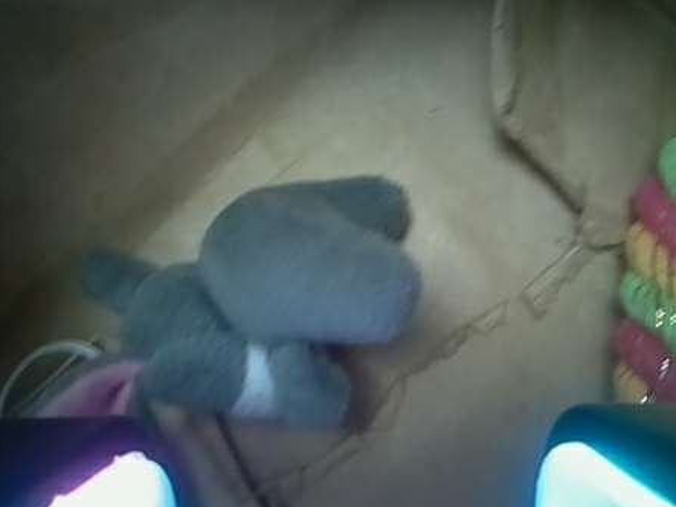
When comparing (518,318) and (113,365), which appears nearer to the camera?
(113,365)

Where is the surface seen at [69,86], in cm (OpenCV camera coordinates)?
(-5.7, -3.5, 10.4)

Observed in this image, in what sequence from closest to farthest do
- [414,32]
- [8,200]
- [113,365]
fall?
1. [113,365]
2. [8,200]
3. [414,32]

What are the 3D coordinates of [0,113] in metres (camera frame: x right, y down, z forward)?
(-0.067, -0.028, 0.098)

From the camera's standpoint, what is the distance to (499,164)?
0.410ft

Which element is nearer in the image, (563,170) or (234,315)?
(234,315)

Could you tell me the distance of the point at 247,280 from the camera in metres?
0.088

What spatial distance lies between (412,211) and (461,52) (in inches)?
1.71

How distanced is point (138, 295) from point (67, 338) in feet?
0.132

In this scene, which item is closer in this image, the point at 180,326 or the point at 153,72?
the point at 180,326

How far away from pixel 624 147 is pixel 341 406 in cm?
9.1

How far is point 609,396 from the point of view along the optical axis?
0.365ft

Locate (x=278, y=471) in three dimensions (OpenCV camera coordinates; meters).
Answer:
(-0.014, 0.051, 0.116)

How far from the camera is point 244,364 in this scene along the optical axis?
0.303 ft

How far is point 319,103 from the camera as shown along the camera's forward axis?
13.1 cm

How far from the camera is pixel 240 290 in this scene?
8.9 cm

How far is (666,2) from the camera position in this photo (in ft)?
0.391

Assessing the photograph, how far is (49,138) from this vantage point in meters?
0.107

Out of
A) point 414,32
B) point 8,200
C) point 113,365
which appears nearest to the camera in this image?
point 113,365

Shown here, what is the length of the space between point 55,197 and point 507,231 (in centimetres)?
10.7

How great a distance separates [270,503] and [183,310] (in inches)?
2.09

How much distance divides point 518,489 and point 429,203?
2.75 inches

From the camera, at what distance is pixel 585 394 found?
0.369 ft
